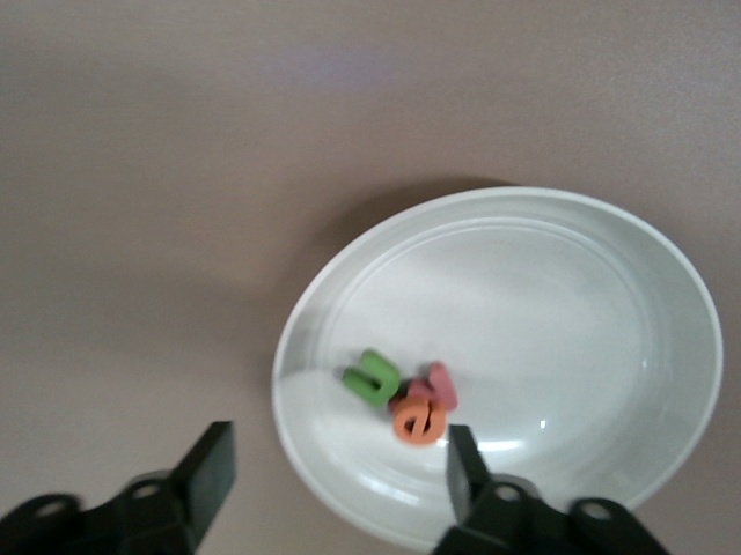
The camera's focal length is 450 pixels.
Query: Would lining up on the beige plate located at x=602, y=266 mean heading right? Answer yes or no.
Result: Yes.
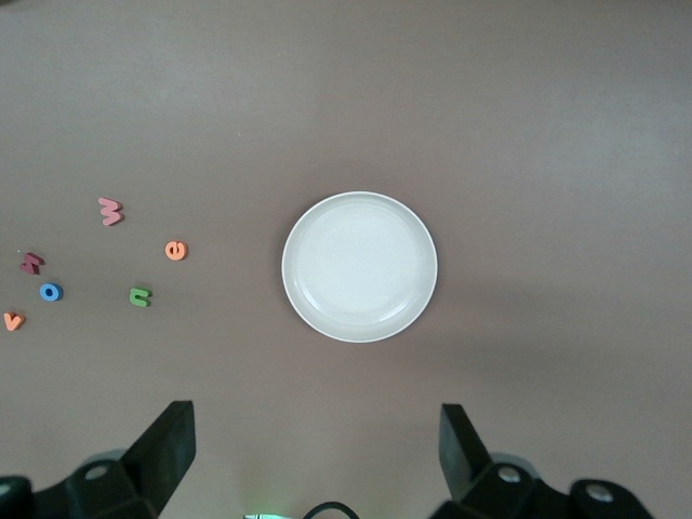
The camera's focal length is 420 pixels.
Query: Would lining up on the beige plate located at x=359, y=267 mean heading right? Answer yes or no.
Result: Yes.
